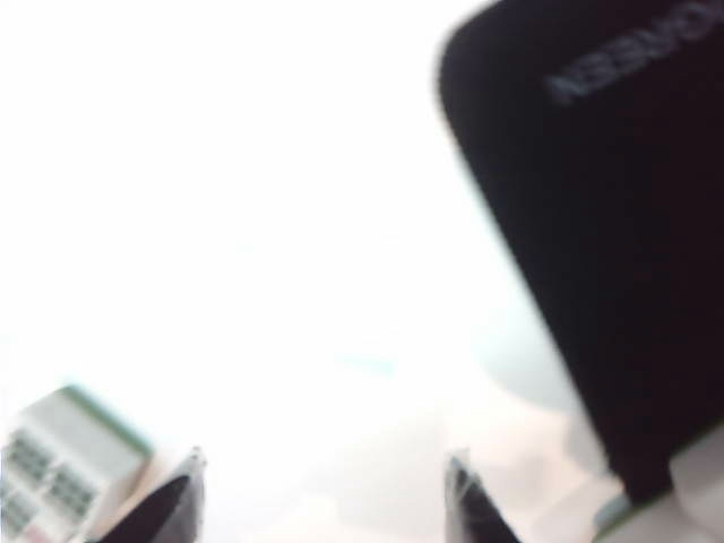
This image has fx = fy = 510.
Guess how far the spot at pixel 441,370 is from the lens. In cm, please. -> About 14.3 cm.
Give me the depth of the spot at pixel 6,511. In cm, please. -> About 20.0 cm.
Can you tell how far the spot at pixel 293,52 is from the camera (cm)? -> About 12.8 cm.
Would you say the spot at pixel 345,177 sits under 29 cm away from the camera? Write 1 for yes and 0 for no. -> 1
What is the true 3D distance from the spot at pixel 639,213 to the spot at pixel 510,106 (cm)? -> About 3.6 cm.
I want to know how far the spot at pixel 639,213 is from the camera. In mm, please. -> About 111 mm.
